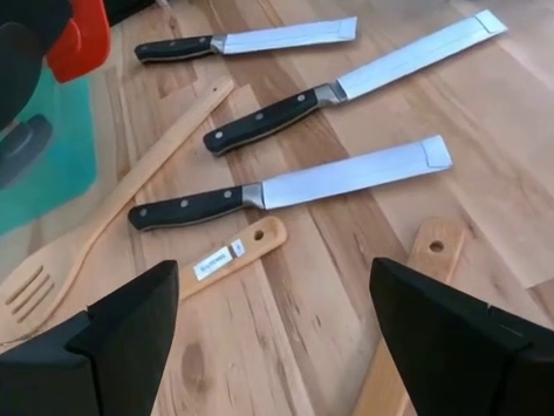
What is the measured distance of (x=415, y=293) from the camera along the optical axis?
0.086m

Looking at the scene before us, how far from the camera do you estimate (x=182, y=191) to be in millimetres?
314

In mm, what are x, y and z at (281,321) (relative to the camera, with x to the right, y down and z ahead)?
(2, 72, 241)

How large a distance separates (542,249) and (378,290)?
0.169 meters

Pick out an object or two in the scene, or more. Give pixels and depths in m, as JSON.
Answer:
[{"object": "knives", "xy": [291, 189], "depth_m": 0.274}, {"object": "slotted wooden spoon", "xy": [61, 258], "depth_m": 0.311}]

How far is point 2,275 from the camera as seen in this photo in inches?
12.88

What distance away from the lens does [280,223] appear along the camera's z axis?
266 millimetres

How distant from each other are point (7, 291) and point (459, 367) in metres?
0.360

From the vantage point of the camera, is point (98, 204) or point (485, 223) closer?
point (485, 223)

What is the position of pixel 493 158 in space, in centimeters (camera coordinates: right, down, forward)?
(13.8, -3.2, 25.4)

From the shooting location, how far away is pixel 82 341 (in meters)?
0.059

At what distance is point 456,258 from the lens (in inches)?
8.88

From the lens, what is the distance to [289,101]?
1.008 ft

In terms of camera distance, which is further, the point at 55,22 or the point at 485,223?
the point at 55,22

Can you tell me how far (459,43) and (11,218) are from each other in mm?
417

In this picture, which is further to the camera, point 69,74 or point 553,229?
point 69,74

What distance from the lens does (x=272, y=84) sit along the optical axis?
0.342m

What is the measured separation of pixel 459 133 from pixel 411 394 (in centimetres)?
22.3
